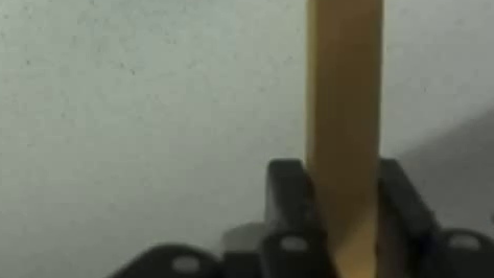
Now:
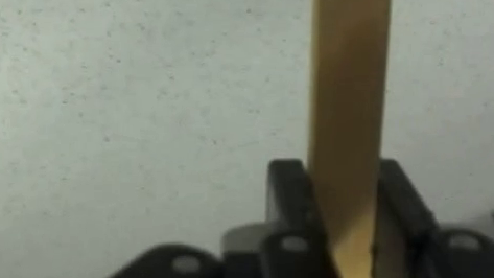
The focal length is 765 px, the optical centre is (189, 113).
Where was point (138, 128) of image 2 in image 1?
[59, 52]
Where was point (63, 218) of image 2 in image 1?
out of view
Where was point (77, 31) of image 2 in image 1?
out of view
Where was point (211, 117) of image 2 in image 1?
[130, 45]
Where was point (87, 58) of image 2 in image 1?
out of view
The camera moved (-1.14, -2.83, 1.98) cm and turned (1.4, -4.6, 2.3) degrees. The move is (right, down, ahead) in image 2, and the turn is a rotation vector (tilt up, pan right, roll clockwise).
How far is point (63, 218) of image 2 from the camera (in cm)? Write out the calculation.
Same point in image 1: out of view, so can't triangulate
Estimated depth: about 46.1 cm
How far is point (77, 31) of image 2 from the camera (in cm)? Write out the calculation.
Same point in image 1: out of view, so can't triangulate
Estimated depth: about 34.1 cm
